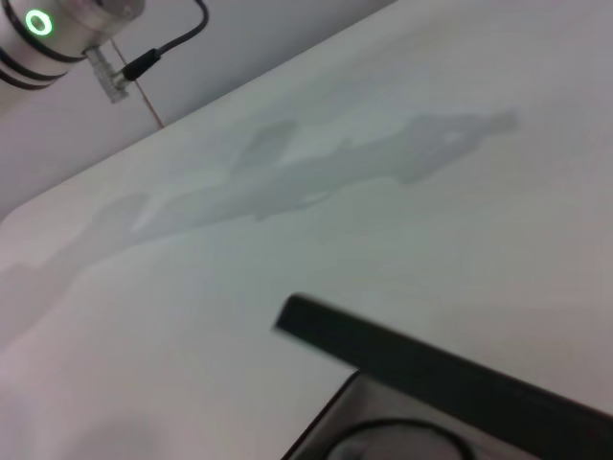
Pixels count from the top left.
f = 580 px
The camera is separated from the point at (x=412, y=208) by 0.37 metres.
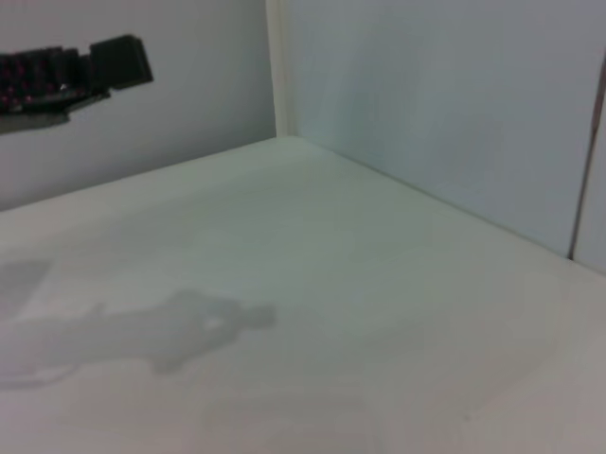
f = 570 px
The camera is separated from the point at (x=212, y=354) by 0.37 metres.
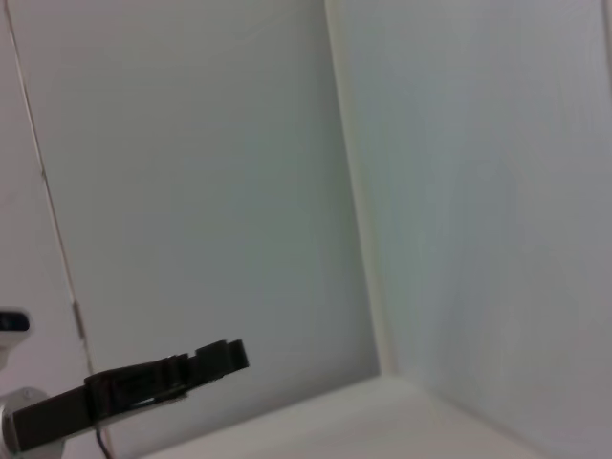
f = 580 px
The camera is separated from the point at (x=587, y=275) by 0.46 metres.
